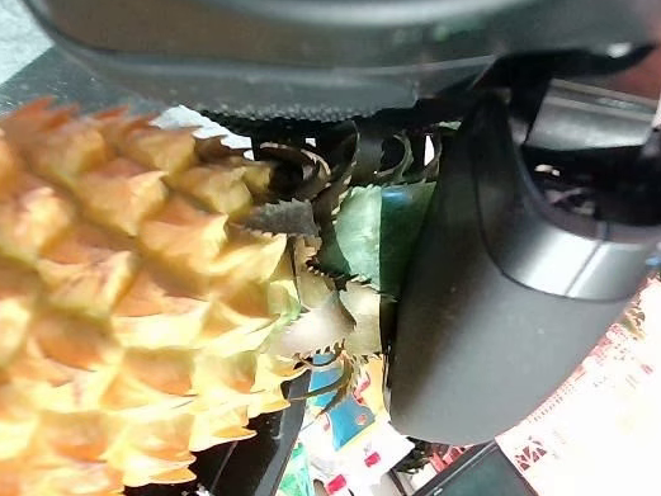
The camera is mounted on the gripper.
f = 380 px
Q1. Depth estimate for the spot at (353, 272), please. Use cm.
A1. 8cm.

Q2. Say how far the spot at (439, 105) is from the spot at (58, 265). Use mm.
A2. 87mm.

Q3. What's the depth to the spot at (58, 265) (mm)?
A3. 91mm.

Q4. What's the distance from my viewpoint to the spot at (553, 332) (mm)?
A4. 55mm.

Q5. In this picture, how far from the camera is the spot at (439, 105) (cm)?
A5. 7cm.

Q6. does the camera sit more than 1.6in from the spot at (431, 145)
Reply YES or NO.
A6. YES.

